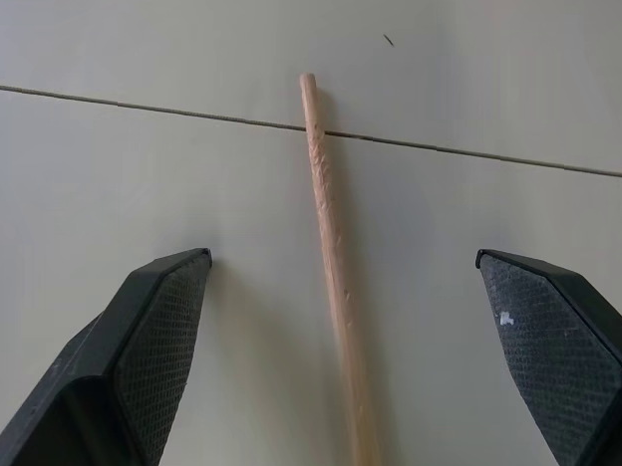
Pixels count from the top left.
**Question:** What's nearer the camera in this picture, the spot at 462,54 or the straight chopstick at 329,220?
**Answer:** The straight chopstick at 329,220.

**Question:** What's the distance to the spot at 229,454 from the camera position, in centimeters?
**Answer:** 9.1cm.

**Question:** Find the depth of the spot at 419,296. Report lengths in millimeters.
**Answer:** 108mm.

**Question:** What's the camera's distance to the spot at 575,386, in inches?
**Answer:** 2.5in.

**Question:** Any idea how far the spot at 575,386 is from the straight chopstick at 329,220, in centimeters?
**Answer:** 6.5cm.

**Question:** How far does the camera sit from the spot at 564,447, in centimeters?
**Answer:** 6.8cm.

